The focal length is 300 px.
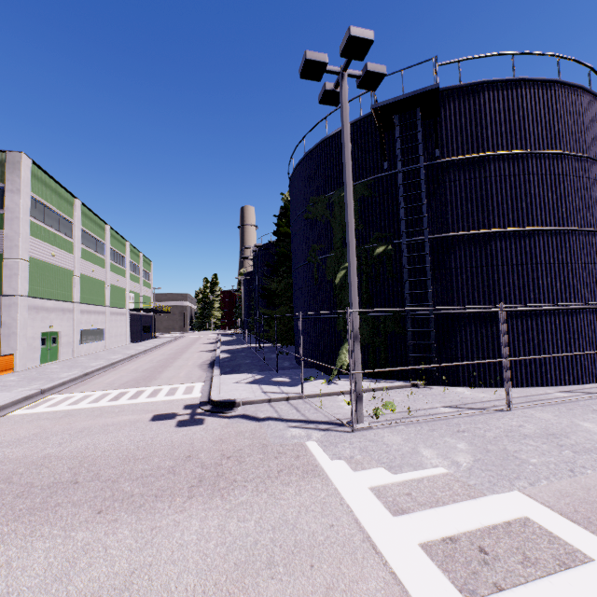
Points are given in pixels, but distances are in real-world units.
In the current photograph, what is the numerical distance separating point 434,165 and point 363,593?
1358 centimetres

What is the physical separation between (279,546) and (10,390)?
1828 centimetres

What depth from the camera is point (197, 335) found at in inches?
2586

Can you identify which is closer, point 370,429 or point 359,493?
point 359,493

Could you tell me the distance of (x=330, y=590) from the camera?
334 centimetres

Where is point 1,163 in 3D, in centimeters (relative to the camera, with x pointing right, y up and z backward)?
(-2045, 928, -2055)

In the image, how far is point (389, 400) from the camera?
33.5 ft

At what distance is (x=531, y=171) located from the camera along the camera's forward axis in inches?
464

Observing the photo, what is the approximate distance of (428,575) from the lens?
3.50m

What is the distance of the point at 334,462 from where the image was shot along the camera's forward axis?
20.6 feet

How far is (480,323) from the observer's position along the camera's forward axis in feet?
38.2

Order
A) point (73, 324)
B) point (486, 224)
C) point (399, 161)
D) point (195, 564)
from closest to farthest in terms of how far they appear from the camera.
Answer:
point (195, 564) < point (486, 224) < point (399, 161) < point (73, 324)

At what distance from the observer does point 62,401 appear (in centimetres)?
1215

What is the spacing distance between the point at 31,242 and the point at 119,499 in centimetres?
2451

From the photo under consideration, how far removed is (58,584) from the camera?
3549mm

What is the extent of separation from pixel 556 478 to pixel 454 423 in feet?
8.59

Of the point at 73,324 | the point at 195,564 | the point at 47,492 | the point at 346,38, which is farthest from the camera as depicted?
the point at 73,324

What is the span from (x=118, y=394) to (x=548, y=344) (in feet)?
58.0

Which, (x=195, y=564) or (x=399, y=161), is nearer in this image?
(x=195, y=564)

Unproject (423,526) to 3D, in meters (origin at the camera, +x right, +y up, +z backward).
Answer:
(1.80, -3.28, -4.29)

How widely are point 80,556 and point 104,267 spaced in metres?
38.3

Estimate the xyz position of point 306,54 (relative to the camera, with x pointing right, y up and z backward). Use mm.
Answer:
(211, 6502, -7957)

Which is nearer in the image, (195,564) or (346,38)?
(195,564)
